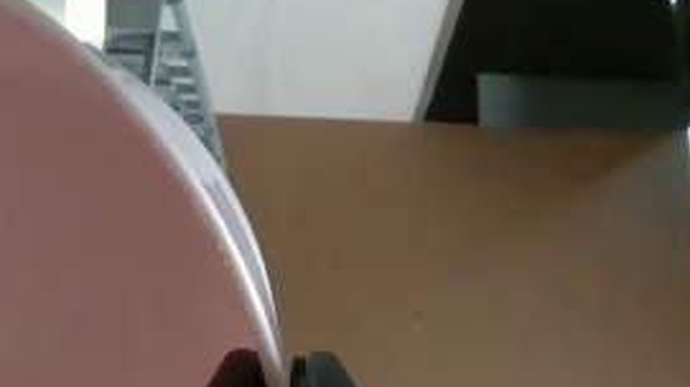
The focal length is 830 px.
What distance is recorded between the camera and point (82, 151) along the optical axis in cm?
11.5

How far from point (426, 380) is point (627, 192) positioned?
0.407m

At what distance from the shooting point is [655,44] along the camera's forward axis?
3.926ft

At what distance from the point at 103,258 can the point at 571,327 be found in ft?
3.732

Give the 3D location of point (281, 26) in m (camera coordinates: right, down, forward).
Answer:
(-0.079, -0.203, 0.990)

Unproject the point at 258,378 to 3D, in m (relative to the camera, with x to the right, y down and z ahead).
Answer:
(-0.009, 0.019, 0.087)

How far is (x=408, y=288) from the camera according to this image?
1.196 m

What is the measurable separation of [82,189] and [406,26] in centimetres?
90.2

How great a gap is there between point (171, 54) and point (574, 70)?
73.3cm

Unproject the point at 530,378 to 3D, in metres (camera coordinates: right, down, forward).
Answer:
(0.245, 0.244, 1.170)

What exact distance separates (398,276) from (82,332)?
108.4 cm

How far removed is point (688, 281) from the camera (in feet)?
4.010

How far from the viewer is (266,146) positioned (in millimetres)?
1251

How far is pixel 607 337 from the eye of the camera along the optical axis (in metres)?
1.191

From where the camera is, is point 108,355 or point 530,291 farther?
point 530,291

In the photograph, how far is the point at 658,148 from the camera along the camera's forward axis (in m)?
1.279

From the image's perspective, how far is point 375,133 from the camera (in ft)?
4.153

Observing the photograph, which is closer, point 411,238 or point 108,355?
point 108,355

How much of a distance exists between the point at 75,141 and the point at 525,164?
1.185m

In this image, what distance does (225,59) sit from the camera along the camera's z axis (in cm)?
107.7
